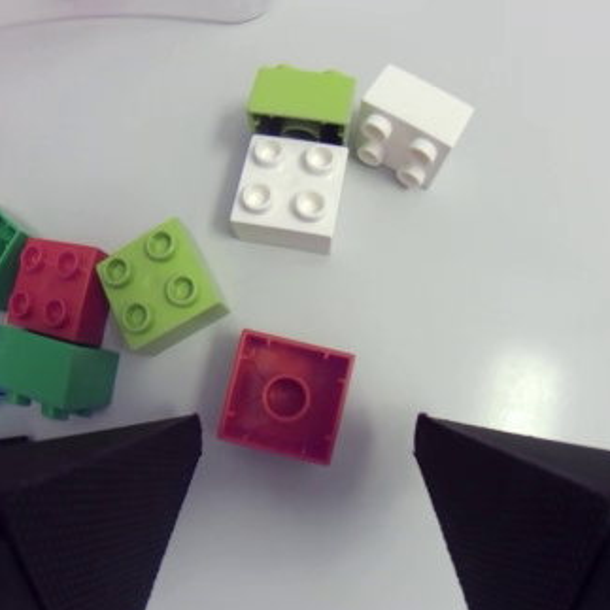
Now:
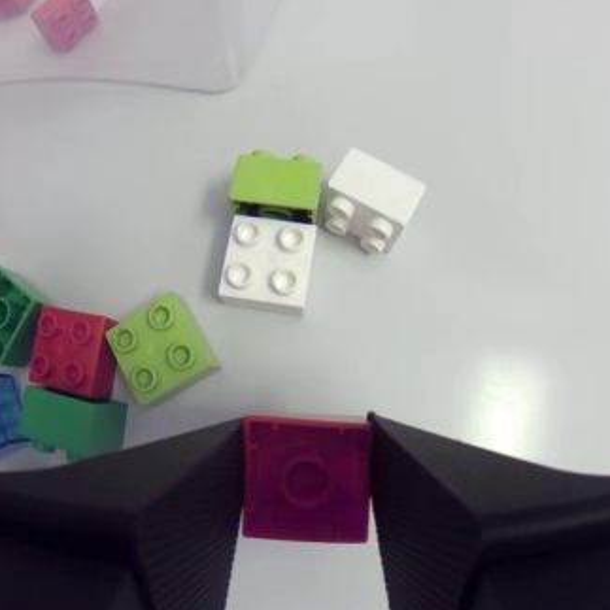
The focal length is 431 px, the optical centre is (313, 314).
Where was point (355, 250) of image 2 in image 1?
[391, 183]
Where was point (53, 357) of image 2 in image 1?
[35, 294]
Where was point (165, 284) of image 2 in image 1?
[169, 213]
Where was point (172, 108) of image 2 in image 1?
[188, 39]
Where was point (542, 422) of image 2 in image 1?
[596, 390]
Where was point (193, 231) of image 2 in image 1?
[204, 159]
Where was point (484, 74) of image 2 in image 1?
[523, 21]
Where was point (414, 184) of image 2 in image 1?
[461, 105]
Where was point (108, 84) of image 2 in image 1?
[121, 19]
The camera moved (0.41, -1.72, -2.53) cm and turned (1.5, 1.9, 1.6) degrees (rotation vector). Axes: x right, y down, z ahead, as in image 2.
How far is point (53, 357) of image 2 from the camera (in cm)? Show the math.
Same point in image 1: (35, 294)
Lens distortion: too large to triangulate
Estimated depth ≈ 14.4 cm
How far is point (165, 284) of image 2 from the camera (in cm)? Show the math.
Same point in image 1: (169, 213)
Lens distortion: too large to triangulate
Estimated depth ≈ 17.0 cm
